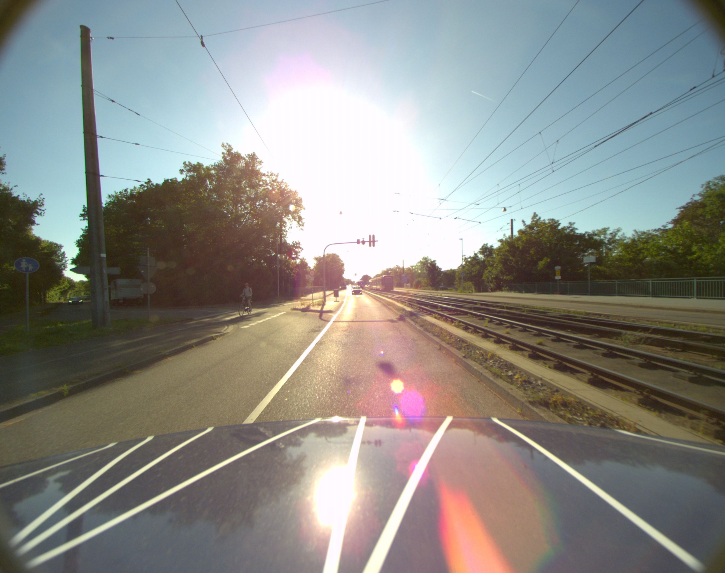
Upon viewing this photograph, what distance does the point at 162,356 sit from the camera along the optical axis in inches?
237

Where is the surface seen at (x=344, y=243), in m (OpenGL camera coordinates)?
(-1.75, 4.14, -23.13)

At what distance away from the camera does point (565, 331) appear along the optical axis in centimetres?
765

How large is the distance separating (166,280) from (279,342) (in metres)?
29.9

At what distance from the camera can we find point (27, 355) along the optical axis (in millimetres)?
6835

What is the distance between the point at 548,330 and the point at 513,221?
1435 inches

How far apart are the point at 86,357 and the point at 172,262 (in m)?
29.2

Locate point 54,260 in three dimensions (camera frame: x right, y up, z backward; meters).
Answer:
(-43.73, 4.14, -35.97)

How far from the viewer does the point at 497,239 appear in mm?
42170

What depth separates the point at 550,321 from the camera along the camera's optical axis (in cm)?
890

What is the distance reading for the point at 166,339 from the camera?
840 cm

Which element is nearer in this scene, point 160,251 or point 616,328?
point 616,328

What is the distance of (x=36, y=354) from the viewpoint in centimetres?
698

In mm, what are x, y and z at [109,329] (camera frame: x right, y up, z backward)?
(-10080, -1598, -10083)

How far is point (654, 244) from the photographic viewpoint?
90.7 ft

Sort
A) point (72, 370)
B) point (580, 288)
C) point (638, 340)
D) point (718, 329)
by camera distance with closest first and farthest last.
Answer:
point (72, 370)
point (638, 340)
point (718, 329)
point (580, 288)

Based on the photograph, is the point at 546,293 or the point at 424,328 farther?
the point at 546,293

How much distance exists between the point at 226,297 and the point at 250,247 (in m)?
6.93

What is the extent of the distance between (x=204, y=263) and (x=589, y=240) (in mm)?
42390

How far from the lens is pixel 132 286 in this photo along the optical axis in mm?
34198

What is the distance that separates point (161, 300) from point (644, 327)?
38.9 meters

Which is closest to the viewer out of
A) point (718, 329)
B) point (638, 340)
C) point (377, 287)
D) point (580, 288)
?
point (638, 340)

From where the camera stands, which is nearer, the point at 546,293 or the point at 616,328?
the point at 616,328
